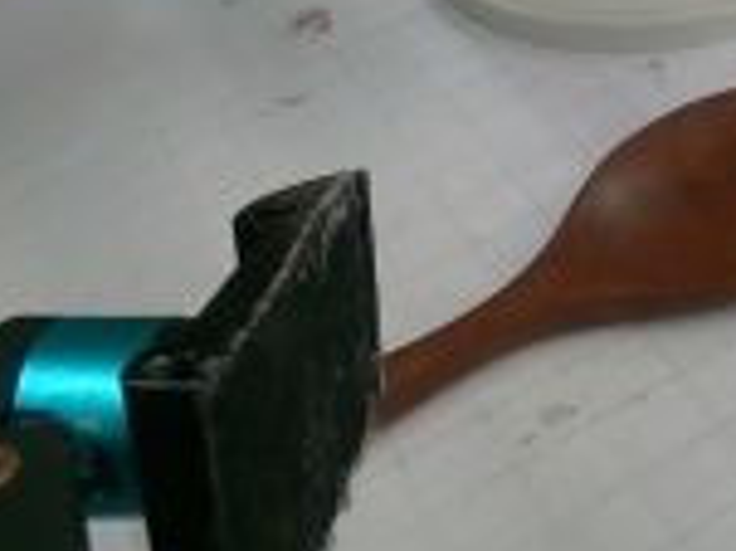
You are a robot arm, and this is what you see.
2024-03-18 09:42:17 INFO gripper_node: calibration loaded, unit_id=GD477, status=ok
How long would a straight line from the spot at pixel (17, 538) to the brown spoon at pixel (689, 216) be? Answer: Estimated: 24.3 centimeters.
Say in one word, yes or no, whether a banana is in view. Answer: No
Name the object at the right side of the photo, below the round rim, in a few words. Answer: A brown wooden spoon
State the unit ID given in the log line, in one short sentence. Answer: The unit ID is GD477.
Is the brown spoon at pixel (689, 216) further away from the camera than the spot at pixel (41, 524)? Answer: Yes.
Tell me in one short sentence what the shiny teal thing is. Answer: It is a rounded metallic part of the gripper.
